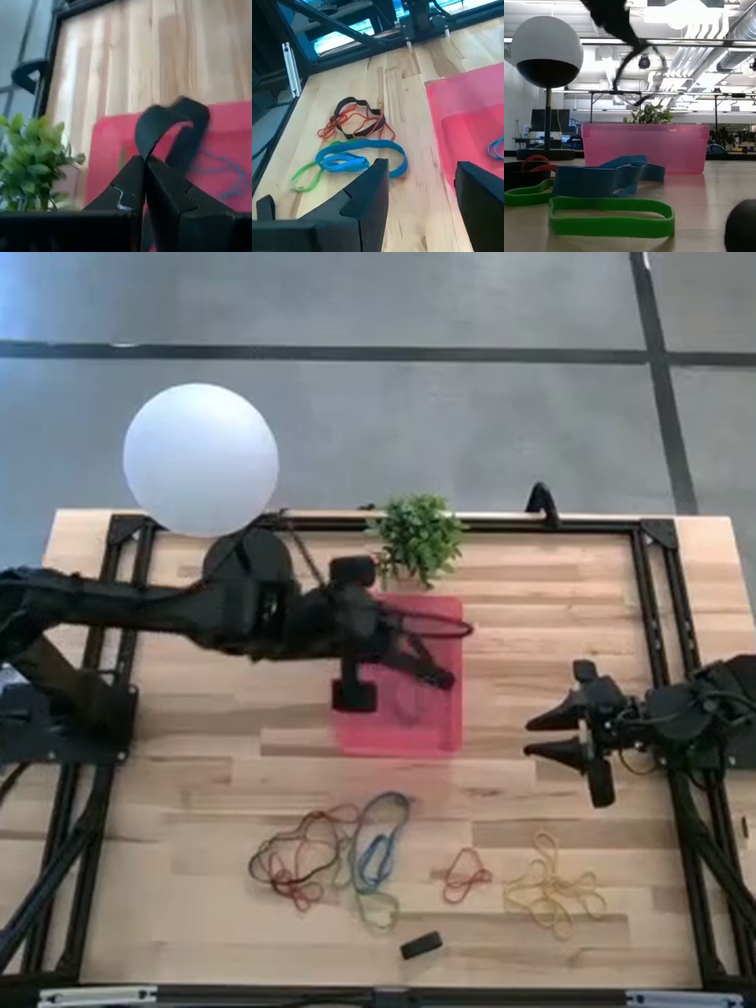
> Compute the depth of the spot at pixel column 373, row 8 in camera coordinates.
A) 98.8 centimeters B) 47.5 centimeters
A)
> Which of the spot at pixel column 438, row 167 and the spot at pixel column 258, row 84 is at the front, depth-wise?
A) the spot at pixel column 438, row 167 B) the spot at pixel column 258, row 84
A)
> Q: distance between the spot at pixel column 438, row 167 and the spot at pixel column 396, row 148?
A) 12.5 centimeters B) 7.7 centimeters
B)
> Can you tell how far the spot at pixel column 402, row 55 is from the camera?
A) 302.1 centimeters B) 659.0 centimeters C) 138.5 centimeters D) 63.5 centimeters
D)
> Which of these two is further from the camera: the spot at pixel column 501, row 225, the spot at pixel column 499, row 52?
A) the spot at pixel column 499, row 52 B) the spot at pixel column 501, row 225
A)
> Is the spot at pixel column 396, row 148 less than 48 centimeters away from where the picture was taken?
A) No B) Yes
B)
